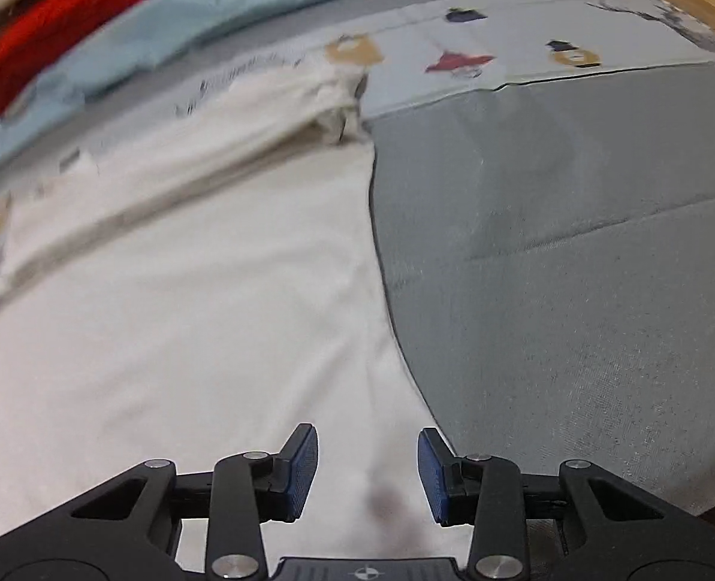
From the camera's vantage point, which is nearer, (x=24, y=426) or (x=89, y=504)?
(x=89, y=504)

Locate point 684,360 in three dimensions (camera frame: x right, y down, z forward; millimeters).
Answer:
(180, 34, 198)

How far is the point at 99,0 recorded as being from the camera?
25.93 inches

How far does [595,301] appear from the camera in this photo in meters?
0.234

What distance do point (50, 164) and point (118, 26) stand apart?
1.072 feet

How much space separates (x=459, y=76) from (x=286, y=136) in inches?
7.31

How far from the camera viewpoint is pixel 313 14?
0.655 m

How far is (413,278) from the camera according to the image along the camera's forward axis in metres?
0.275

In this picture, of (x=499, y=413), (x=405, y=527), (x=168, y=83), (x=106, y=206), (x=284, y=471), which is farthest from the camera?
(x=168, y=83)

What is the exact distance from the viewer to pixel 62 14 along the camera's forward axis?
645 millimetres

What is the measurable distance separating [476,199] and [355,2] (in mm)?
554

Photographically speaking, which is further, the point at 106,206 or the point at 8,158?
the point at 8,158

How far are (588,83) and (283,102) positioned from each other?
30.9 cm

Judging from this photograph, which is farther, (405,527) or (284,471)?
(405,527)

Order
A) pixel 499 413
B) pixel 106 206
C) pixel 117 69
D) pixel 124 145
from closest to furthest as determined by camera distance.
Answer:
pixel 499 413
pixel 106 206
pixel 124 145
pixel 117 69

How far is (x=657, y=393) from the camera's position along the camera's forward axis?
0.632 ft

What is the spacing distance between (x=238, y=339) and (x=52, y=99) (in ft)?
2.919

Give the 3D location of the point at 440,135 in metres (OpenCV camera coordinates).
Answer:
(0.069, -0.131, 0.359)

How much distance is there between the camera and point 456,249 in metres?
0.280

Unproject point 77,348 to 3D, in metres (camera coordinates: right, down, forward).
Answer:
(-0.233, 0.043, 0.318)

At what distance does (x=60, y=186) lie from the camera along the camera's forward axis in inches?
20.89

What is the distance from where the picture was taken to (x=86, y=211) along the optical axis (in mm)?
448

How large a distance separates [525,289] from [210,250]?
0.232 meters
